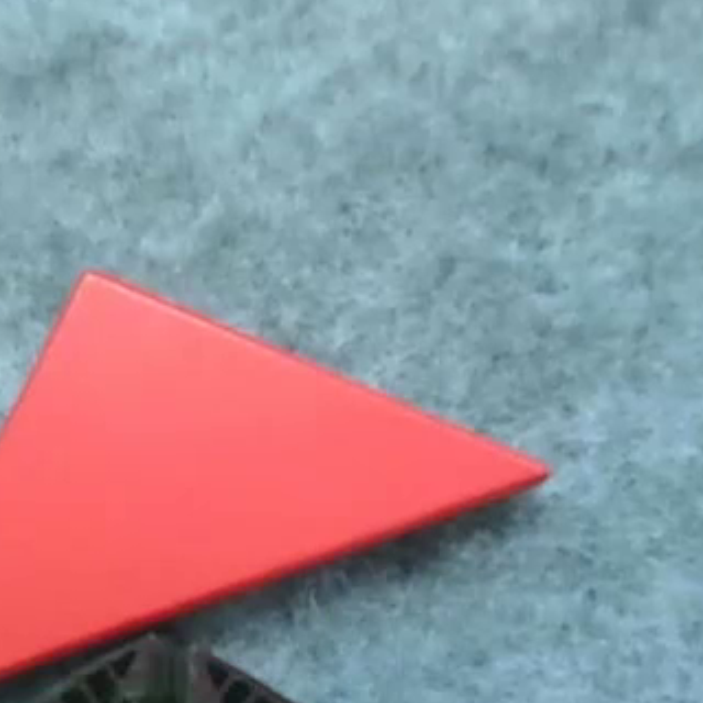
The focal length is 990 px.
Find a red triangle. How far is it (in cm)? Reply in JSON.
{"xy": [179, 464], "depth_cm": 12.8}
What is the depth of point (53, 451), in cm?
13.0
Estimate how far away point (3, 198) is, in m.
0.145
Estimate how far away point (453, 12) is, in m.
0.142
